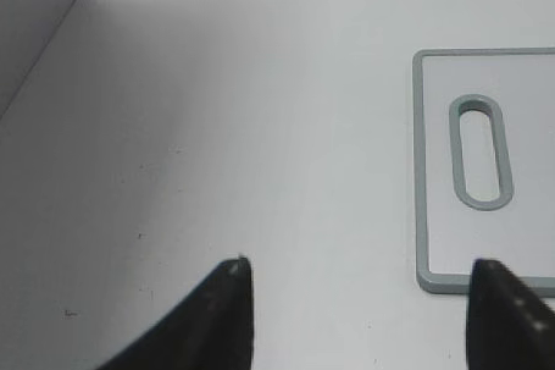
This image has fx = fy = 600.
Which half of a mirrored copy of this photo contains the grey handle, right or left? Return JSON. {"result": "left"}
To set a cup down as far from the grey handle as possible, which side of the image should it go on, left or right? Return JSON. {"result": "left"}
